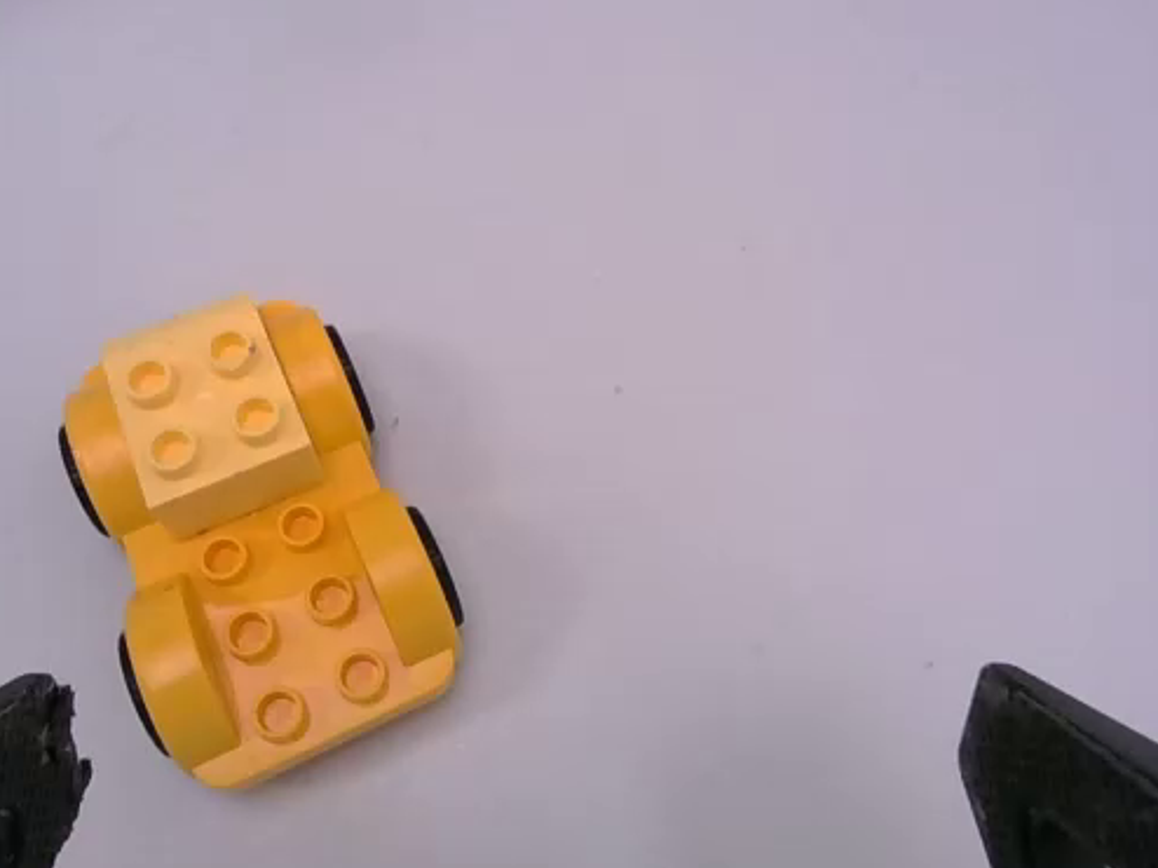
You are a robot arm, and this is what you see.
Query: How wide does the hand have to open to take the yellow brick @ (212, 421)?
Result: about 3.1 centimetres
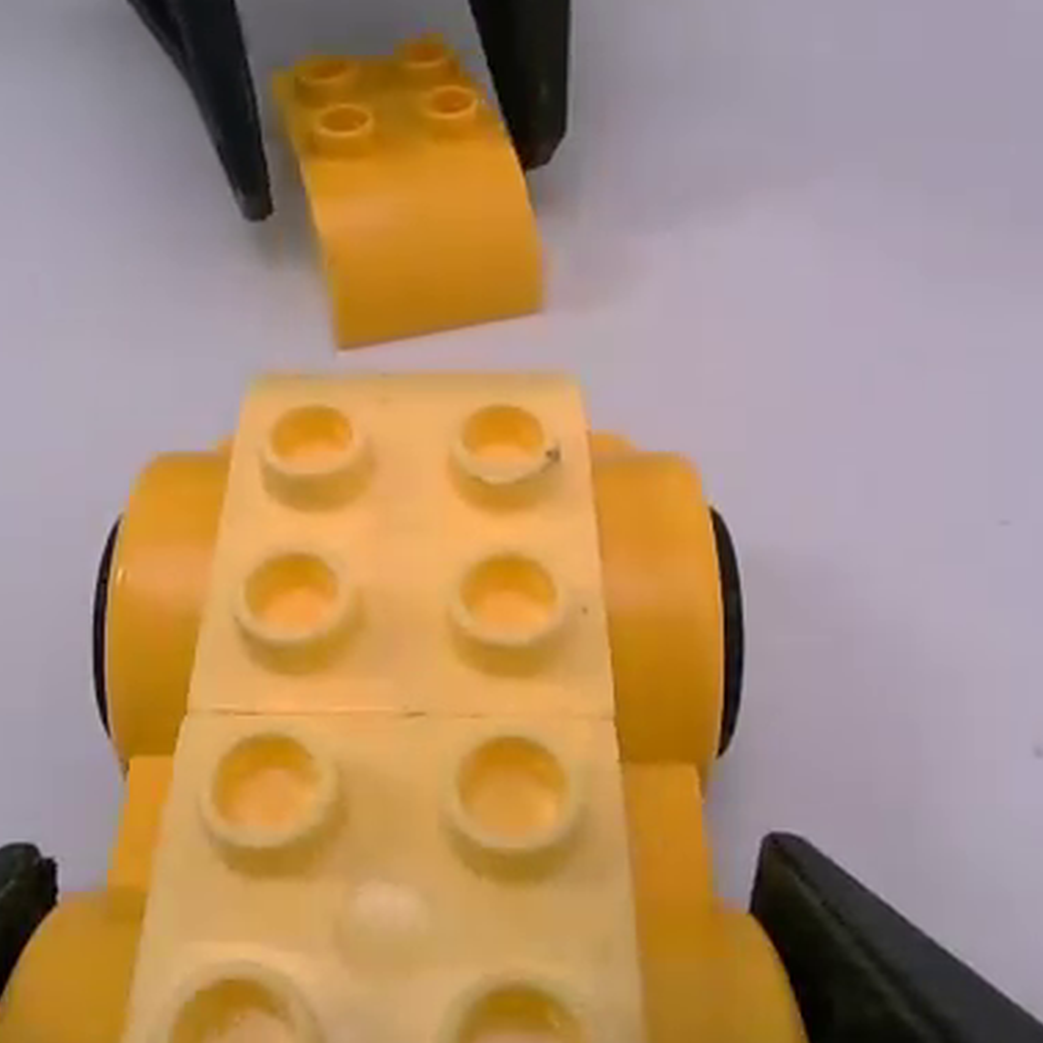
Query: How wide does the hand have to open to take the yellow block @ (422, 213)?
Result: about 3.1 centimetres
